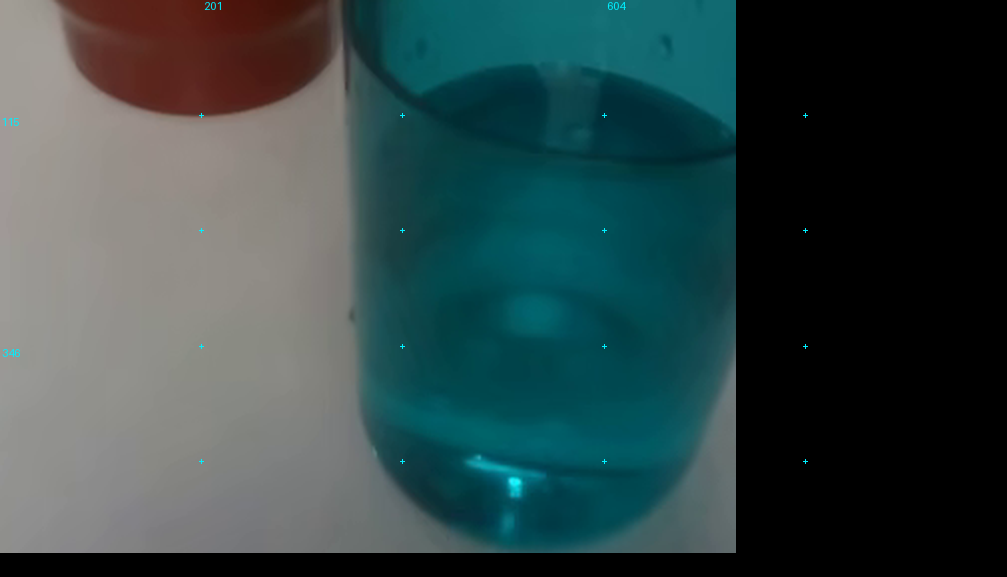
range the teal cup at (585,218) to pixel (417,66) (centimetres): 5.9
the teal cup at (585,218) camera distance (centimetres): 15.2
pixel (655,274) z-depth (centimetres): 16.1
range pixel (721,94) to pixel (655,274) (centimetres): 5.1
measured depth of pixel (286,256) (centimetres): 26.7
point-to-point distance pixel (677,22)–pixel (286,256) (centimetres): 10.3
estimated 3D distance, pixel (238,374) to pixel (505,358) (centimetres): 7.9
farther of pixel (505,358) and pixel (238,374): pixel (238,374)
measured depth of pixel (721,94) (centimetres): 19.8
